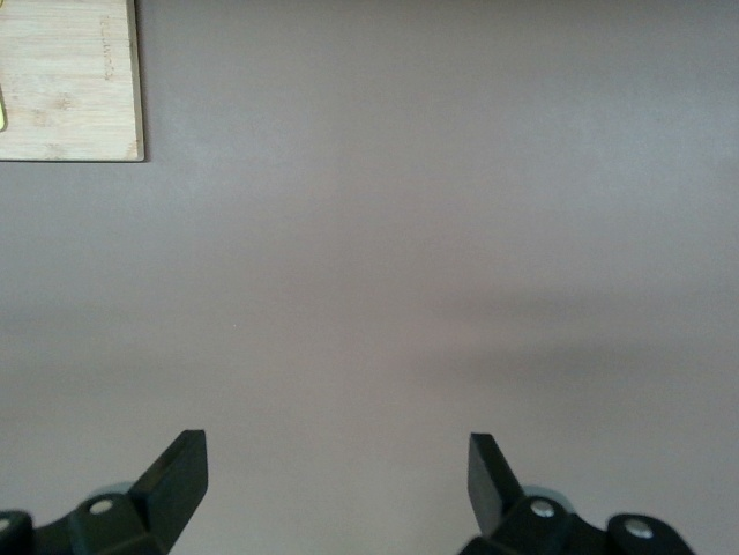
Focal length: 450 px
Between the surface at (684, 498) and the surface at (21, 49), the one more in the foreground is the surface at (21, 49).
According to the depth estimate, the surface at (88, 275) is 56 centimeters from the camera.
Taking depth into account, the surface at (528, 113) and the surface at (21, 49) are 59 centimeters apart.
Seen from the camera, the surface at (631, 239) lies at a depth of 55 centimeters.
